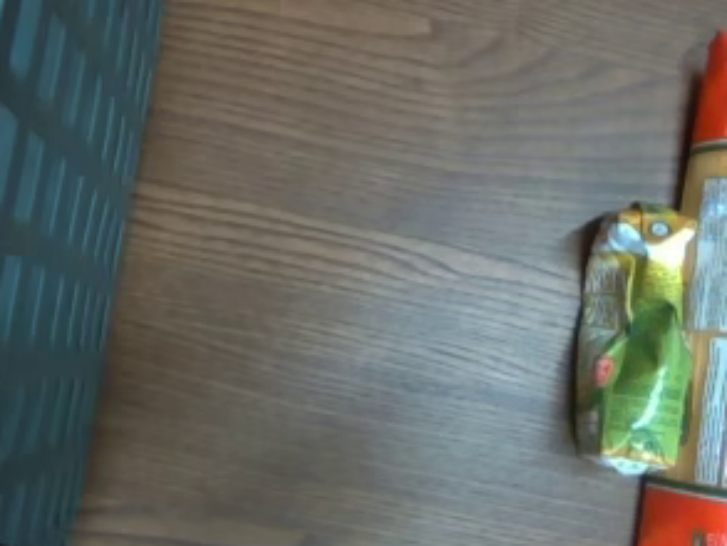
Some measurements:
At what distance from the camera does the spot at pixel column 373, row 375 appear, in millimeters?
428 mm
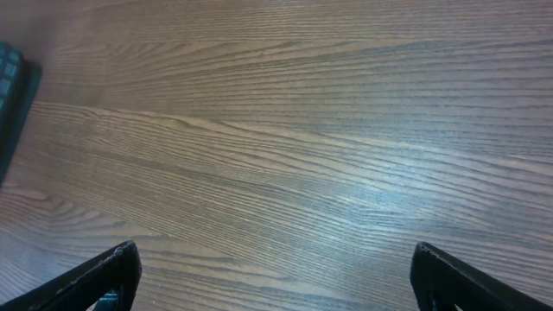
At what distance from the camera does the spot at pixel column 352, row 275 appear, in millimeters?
279 mm
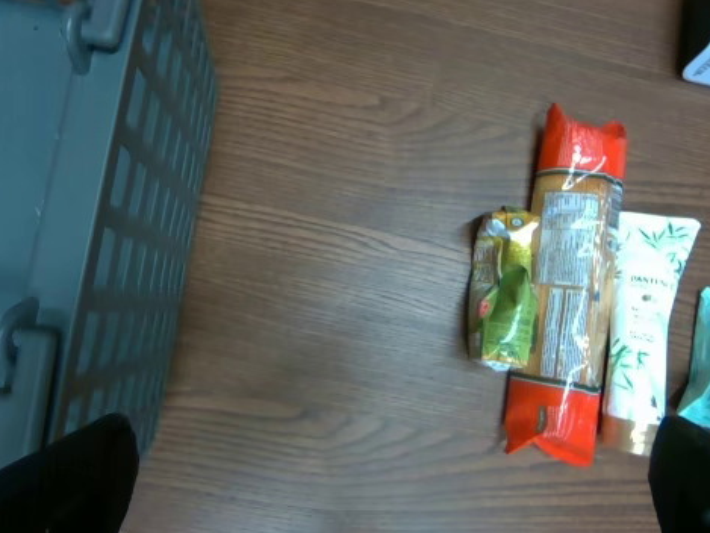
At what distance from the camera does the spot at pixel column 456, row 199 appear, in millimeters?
446 mm
